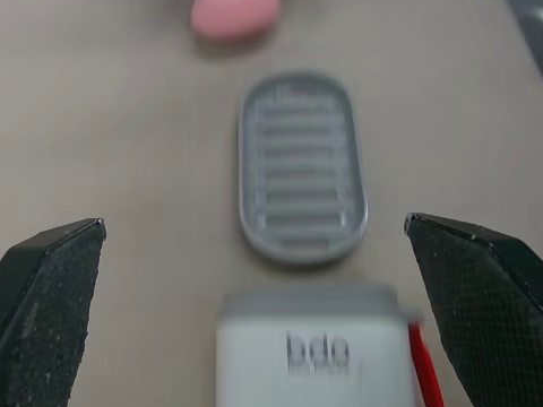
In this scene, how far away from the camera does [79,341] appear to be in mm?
81

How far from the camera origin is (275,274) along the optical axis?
0.649ft

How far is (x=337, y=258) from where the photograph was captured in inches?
7.90

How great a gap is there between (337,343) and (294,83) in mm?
152

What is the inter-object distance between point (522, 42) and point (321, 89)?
4.96 inches

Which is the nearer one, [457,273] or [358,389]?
[457,273]

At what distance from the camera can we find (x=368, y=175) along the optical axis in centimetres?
22.2

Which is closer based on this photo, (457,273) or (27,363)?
(27,363)

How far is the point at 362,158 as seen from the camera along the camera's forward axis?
22.5 cm

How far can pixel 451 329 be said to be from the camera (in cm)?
8.8

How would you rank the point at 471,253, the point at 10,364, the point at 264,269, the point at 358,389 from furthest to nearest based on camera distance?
the point at 264,269 → the point at 358,389 → the point at 471,253 → the point at 10,364

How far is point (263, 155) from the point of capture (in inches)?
9.09

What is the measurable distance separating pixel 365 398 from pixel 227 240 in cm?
9.4

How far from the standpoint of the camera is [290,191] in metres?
0.219

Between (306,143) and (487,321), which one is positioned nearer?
(487,321)

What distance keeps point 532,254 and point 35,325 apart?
0.080m

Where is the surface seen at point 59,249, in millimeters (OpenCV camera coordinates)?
(-37, 8, 75)

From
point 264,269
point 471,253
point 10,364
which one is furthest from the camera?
point 264,269

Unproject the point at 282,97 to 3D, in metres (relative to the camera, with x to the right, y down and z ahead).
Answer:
(0.005, -0.058, 0.246)

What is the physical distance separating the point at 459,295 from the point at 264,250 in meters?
0.126

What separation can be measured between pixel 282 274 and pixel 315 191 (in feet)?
0.149

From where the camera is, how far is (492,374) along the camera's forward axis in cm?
7.5

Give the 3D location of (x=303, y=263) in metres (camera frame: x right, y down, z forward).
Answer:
(0.014, 0.027, 0.200)
